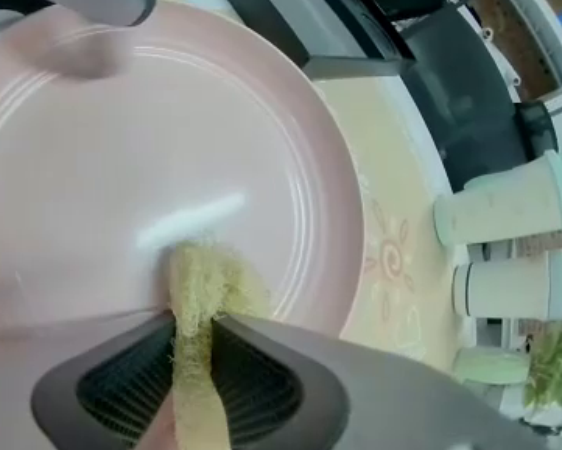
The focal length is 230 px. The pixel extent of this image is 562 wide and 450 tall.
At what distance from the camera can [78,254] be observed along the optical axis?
85 mm

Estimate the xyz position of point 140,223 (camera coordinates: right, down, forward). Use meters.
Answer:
(-0.071, 0.001, 0.107)

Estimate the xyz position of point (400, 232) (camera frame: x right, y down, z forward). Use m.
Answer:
(0.132, 0.010, 0.267)

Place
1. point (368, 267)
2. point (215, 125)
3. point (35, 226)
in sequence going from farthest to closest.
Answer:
point (368, 267) → point (215, 125) → point (35, 226)

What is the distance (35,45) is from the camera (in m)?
0.056

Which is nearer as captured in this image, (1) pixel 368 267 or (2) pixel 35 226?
(2) pixel 35 226

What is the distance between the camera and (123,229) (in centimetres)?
10.1

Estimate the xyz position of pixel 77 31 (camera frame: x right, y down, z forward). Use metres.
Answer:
(-0.108, -0.113, 0.073)

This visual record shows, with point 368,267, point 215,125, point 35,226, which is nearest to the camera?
point 35,226

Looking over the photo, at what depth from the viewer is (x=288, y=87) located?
0.156m

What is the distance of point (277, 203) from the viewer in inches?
6.22

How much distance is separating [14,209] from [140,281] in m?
0.075

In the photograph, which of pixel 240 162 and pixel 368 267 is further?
pixel 368 267

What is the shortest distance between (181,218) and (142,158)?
0.041m

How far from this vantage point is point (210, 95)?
139mm

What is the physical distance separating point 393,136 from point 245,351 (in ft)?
1.010

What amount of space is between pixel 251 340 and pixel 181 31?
181 millimetres

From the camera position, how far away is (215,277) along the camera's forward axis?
4.38 inches

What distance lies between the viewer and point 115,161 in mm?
100

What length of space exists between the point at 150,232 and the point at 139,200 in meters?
0.019

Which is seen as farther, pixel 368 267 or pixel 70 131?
pixel 368 267

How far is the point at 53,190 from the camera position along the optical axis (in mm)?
78

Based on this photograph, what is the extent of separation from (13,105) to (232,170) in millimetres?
137
